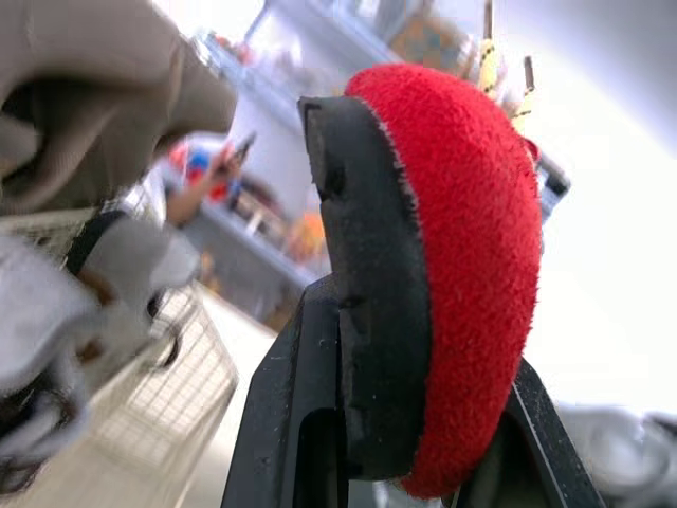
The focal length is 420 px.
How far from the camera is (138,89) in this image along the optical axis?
0.168 meters

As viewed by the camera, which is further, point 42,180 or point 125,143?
point 125,143

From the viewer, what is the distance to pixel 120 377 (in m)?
0.251

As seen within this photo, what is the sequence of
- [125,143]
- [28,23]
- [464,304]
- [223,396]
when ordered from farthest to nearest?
[223,396] > [125,143] > [28,23] > [464,304]

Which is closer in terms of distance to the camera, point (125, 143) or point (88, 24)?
point (88, 24)

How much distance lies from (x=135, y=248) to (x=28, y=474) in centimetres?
13.4

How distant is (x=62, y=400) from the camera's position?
0.469 ft

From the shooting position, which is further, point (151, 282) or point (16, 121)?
point (151, 282)

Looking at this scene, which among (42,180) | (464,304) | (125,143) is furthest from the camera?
(125,143)

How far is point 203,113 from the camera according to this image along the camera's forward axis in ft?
0.825

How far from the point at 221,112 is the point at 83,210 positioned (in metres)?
0.100

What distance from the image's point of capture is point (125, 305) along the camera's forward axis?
0.784ft

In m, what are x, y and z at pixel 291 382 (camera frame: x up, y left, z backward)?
(-0.020, 0.008, -0.064)

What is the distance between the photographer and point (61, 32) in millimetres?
130

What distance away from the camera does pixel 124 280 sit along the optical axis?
0.239m

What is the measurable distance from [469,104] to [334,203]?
2.4 centimetres

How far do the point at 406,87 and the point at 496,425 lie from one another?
0.051 metres

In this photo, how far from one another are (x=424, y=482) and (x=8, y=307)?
0.383 feet

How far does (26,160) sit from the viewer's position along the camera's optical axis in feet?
0.547

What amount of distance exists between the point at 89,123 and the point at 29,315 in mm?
100

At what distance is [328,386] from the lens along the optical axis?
0.199 feet

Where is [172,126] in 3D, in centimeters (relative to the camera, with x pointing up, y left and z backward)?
(7.6, 10.1, -24.7)

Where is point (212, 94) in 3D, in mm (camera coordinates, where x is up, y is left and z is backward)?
(96, 78, -251)
